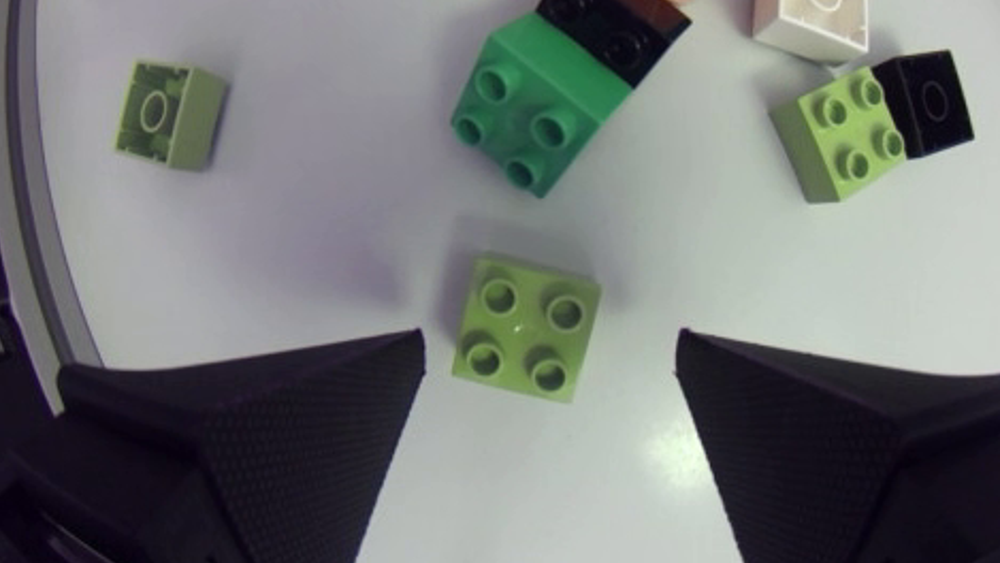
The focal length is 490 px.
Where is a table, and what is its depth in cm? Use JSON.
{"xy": [280, 263], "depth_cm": 13.2}
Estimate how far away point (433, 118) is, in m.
0.134
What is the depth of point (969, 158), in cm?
14.0
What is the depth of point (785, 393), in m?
0.063
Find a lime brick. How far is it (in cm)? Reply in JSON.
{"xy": [529, 327], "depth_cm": 11.6}
